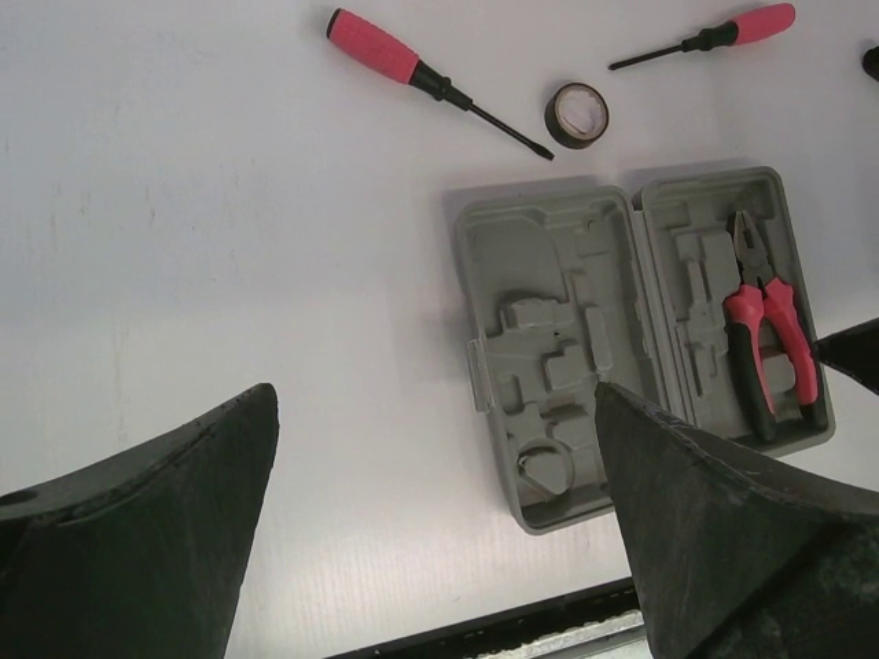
Splitting the picture with one vertical line so the pliers @ (x=764, y=295) and the small screwdriver @ (x=355, y=35) land on different sides, which side gets the small screwdriver @ (x=355, y=35): right or left? Left.
If the image were spun half a turn in its own plane, would the pliers @ (x=764, y=295) lie to the left or right of the small screwdriver @ (x=355, y=35)? Left.
